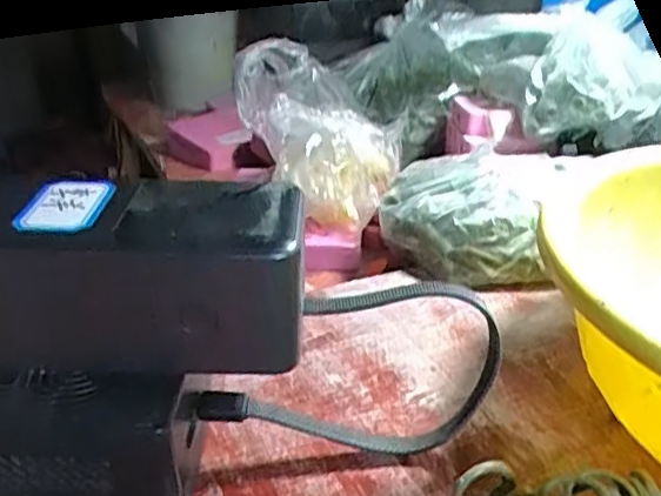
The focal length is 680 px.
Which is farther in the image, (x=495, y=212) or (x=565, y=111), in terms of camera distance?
(x=565, y=111)

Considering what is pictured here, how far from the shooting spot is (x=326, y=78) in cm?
46.3

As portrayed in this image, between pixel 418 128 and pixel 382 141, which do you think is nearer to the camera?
pixel 382 141

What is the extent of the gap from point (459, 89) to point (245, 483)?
391mm

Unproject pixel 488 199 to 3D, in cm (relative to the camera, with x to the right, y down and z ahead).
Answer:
(8.7, -2.7, 37.1)

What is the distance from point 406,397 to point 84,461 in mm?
135

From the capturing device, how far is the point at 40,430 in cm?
21.4

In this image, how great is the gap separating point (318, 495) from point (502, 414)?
87 mm

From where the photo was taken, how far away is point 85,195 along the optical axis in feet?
0.756

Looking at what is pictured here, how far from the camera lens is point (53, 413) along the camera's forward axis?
21.5cm

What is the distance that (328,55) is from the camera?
659 millimetres

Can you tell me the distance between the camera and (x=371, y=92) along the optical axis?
575mm

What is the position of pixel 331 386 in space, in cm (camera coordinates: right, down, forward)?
(0.0, 6.0, 29.6)

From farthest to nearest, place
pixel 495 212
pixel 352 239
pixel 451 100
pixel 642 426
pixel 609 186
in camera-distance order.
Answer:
pixel 451 100 → pixel 352 239 → pixel 495 212 → pixel 609 186 → pixel 642 426

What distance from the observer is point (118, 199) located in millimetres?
222

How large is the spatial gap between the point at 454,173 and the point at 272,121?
0.376 feet

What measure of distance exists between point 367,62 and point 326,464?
425mm

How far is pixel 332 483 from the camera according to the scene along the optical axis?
249mm

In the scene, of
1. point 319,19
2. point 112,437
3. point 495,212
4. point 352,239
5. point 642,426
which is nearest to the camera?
point 112,437

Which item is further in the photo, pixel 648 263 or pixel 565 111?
pixel 565 111

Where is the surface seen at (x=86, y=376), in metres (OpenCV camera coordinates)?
(-0.079, 0.042, 0.220)

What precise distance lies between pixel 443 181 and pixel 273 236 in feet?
0.682

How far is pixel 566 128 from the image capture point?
1.461 feet
